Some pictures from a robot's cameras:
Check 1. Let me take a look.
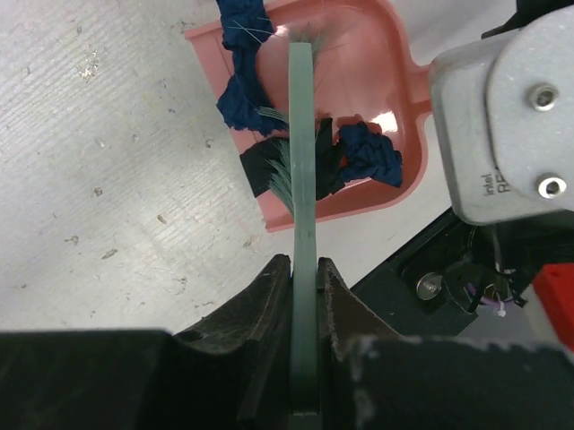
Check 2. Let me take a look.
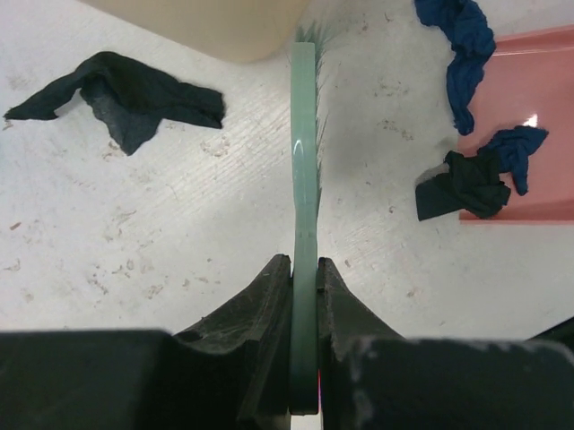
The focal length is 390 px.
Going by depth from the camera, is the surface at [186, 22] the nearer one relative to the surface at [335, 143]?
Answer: Yes
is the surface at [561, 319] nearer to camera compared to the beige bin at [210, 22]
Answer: No
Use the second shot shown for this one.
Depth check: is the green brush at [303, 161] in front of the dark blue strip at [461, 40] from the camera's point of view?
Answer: Yes
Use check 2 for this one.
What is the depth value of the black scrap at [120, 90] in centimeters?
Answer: 32.0
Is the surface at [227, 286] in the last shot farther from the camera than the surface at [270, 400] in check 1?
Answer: Yes
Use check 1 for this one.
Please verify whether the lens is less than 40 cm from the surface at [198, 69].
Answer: Yes
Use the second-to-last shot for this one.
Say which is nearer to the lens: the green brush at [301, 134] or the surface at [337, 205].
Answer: green brush at [301, 134]
